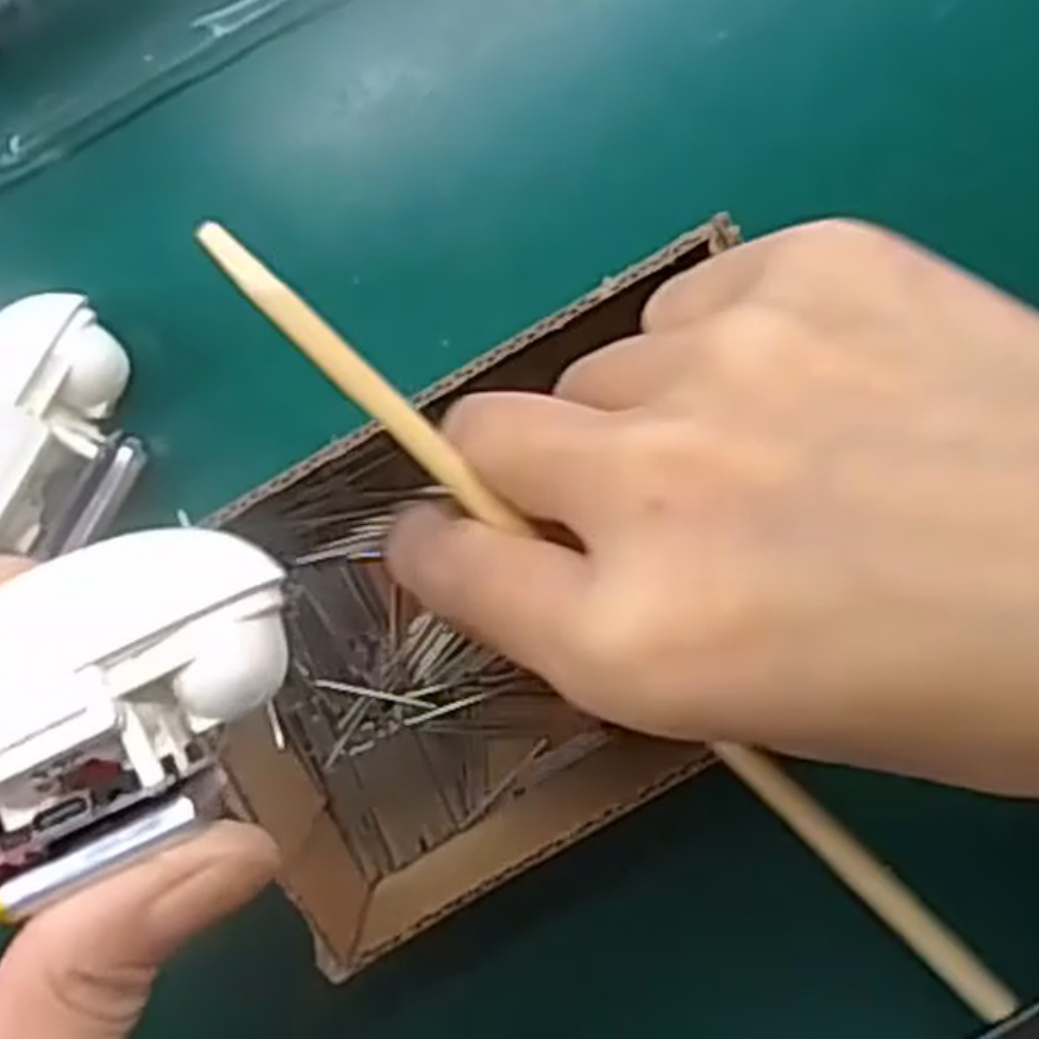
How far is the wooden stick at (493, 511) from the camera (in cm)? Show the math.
Edge pixels: (201, 224), (1010, 1018)
Actual span ≈ 18.6 cm
Apparent span = √((1010 - 201)² + (1018 - 224)²) = 1134 px
Focal length ≈ 1270 px
Distance = focal length · actual span / apparent span = 1270 · 18.6 / 1134 = 20.8 cm
